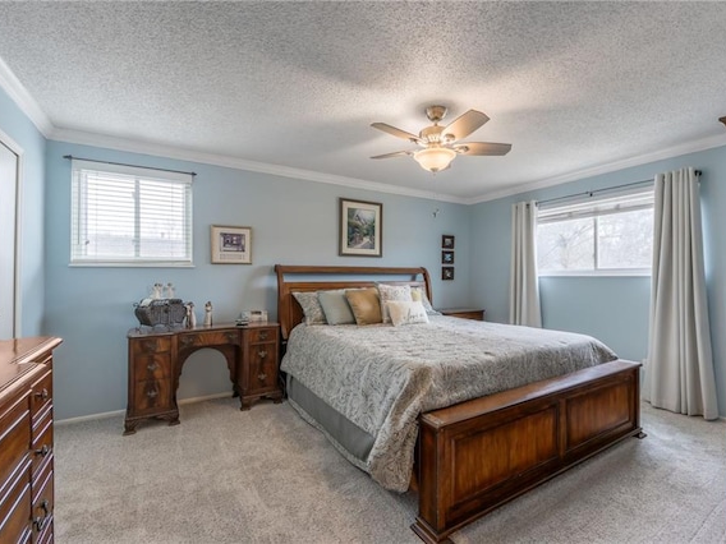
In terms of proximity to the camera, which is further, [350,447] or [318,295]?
[318,295]

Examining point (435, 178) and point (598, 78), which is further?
point (435, 178)

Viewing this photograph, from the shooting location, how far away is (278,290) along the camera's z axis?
402 cm

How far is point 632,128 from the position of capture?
2895 mm

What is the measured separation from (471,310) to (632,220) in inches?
86.1

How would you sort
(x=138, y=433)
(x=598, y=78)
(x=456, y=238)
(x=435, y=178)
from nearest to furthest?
(x=598, y=78) < (x=138, y=433) < (x=435, y=178) < (x=456, y=238)

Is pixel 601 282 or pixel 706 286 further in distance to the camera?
pixel 601 282

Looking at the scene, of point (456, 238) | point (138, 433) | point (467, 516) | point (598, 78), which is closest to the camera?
point (467, 516)

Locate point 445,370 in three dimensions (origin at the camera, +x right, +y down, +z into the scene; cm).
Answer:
(48, 58, 204)

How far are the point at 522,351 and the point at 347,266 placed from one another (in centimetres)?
259

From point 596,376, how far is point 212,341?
319cm

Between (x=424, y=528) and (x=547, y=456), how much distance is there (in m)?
0.95

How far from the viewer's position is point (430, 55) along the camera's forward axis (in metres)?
1.95

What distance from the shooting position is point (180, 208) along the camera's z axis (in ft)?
12.0

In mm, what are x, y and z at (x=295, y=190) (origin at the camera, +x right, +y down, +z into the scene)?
(-795, -971, 4248)

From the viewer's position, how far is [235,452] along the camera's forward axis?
2603 millimetres

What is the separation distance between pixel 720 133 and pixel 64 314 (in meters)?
5.93

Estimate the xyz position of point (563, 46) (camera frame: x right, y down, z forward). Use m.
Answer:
(1.07, -1.21, 1.86)

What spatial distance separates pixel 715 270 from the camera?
3100 mm

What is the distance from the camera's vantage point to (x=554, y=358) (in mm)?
2474

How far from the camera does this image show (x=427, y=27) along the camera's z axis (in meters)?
1.74

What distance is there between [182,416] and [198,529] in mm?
1660

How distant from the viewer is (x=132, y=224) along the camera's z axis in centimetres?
346
